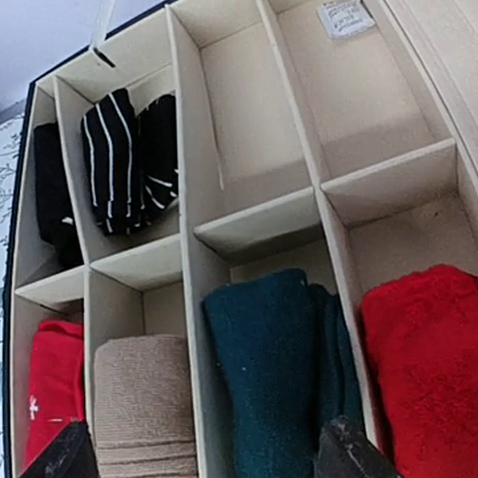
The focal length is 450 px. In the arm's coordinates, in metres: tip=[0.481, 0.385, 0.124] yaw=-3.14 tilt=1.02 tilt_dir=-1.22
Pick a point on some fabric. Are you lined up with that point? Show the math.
Fabric: at (440, 341)
Where the gripper would land, going straight down: (289, 433)
Gap right in the image ≈ 0.053 m
Gap up in the image ≈ 0.023 m
Image right, in the arm's axes = (cos(yaw), sin(yaw)) = (cos(-3.14), sin(-3.14)) = (-1.000, -0.002)
Image up, in the arm's axes = (-sin(yaw), cos(yaw)) = (0.002, -1.000)
Move = gap right × image right + gap up × image up = 0.053 × (-1.000, -0.002) + 0.023 × (0.002, -1.000) = (-0.053, -0.023) m
Target = tip + move = (0.481, 0.385) + (-0.053, -0.023) = (0.428, 0.362) m
Length of the move = √((-0.053)² + (-0.023)²) = 0.058 m
Lined up (within 0.02 m)? 0.058 ≥ 0.02, so no
